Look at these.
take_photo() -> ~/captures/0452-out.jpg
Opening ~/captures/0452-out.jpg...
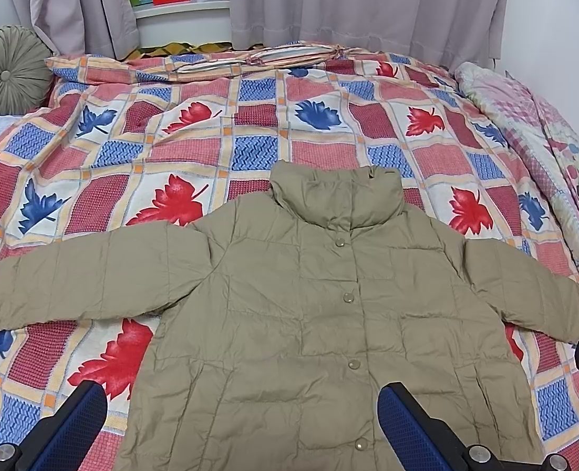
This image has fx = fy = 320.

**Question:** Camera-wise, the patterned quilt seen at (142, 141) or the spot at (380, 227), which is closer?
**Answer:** spot at (380, 227)

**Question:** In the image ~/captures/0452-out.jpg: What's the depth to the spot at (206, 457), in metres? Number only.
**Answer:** 0.28

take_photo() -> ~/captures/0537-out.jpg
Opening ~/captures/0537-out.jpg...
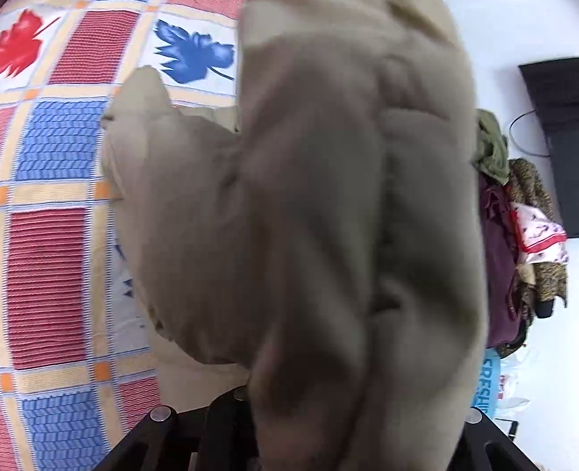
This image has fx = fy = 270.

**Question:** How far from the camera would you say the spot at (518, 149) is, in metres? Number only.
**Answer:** 0.73

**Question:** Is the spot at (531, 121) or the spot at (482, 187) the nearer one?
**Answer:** spot at (482, 187)

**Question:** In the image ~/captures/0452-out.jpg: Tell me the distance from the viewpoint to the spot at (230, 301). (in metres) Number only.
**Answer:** 0.42

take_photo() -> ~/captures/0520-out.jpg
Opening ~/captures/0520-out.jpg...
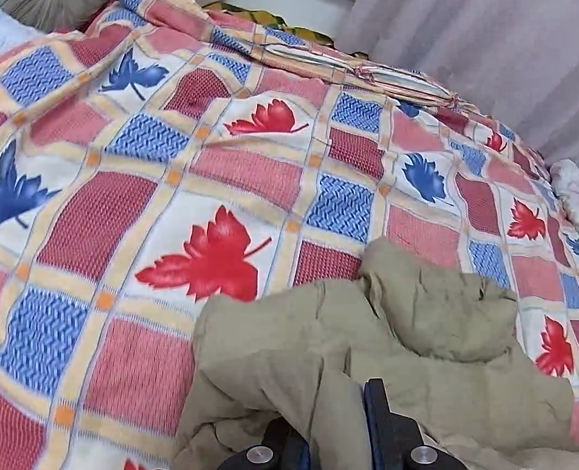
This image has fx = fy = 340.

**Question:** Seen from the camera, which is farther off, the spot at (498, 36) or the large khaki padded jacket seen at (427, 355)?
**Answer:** spot at (498, 36)

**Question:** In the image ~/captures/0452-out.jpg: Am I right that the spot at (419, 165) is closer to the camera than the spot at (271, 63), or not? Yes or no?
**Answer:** Yes

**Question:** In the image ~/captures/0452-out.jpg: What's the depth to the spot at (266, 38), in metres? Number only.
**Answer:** 0.97

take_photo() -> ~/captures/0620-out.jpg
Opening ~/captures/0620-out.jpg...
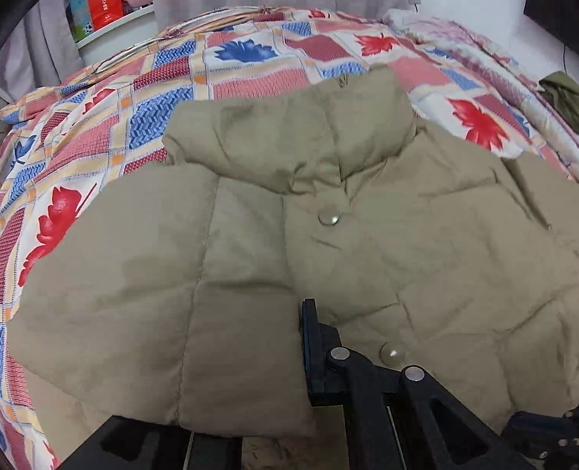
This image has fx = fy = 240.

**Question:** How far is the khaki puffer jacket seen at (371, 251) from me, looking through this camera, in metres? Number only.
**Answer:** 0.15

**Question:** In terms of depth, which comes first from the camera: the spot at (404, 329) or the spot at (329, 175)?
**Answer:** spot at (404, 329)

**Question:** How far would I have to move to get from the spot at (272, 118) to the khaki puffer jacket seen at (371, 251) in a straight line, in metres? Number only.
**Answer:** 0.12

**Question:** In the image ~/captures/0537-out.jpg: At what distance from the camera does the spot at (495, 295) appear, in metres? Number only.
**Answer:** 0.49

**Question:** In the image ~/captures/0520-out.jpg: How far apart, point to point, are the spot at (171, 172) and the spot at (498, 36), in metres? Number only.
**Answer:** 0.86

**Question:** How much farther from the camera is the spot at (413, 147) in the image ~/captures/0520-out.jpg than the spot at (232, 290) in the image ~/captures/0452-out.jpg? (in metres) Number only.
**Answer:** 0.17

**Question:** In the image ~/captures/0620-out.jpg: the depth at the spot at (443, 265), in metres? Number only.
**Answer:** 0.14

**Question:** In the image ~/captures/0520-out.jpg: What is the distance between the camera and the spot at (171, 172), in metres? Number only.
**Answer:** 0.41

